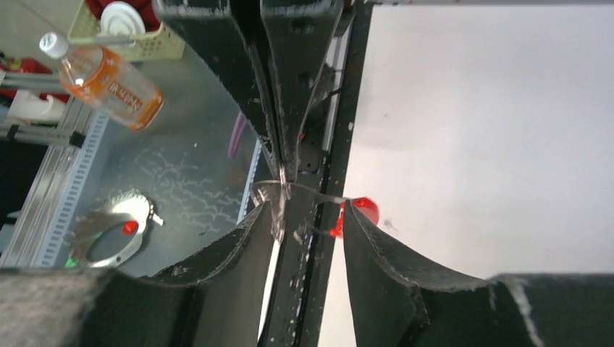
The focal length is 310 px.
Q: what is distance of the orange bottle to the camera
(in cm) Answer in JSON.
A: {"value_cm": 48.8}
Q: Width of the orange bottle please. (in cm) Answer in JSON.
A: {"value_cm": 9.1}
